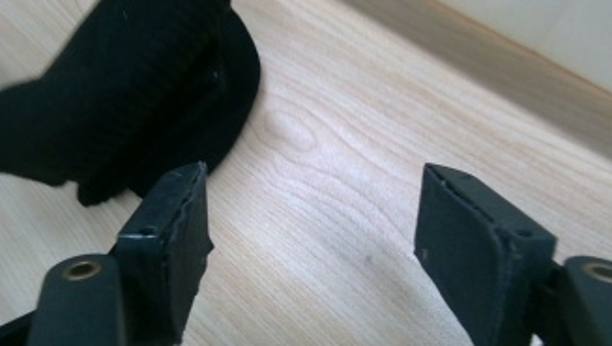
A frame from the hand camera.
nearer item, the surface at [264, 234] vs the surface at [102, 122] ... the surface at [102, 122]
d(the surface at [158, 129], the surface at [577, 210]) ... 15.2 centimetres
depth to the surface at [158, 129] ... 15.2 centimetres
true distance the surface at [102, 122] to the surface at [304, 285] ... 8.5 centimetres
